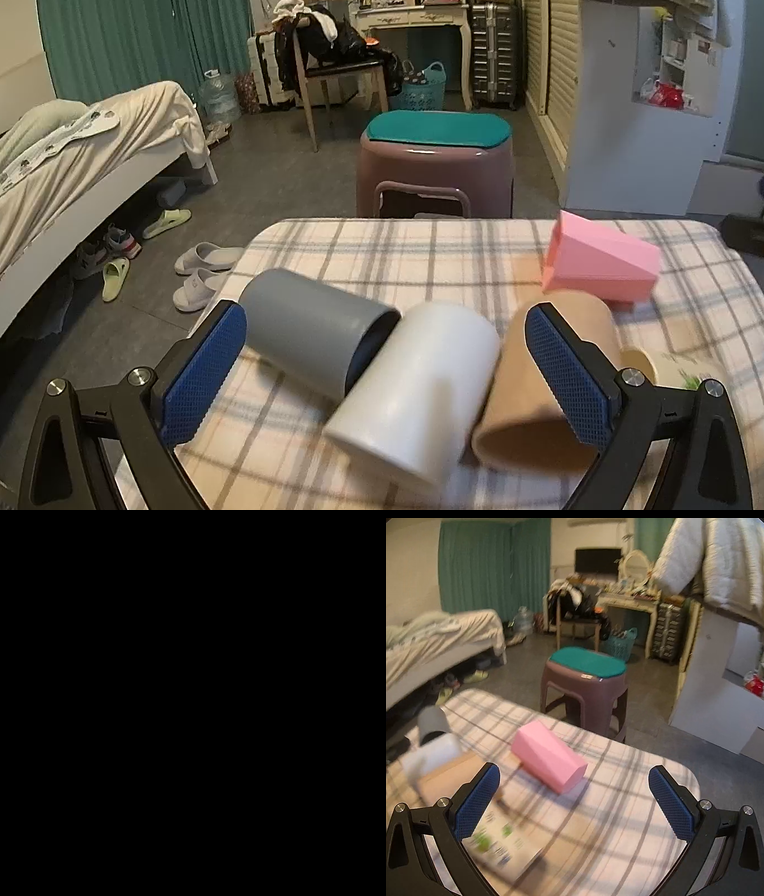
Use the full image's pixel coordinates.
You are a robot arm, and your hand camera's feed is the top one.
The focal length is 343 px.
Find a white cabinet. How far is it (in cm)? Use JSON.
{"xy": [637, 104], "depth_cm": 87.6}
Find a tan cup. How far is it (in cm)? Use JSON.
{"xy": [531, 405], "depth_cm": 11.9}
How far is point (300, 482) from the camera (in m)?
0.156
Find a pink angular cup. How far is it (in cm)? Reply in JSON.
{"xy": [600, 264], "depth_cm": 21.9}
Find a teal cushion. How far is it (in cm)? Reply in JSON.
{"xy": [439, 130], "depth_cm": 69.8}
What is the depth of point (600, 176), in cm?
106.2
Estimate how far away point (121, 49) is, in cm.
210.5
